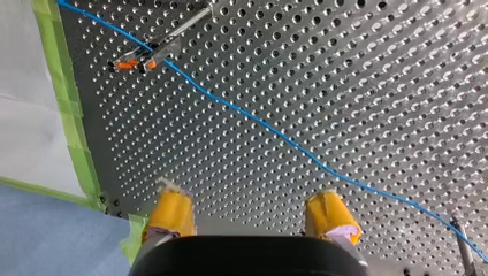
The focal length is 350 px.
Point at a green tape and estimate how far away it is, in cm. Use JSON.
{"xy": [131, 244], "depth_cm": 64.1}
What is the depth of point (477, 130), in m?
0.378
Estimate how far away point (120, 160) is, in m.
0.567
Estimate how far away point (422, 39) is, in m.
0.342
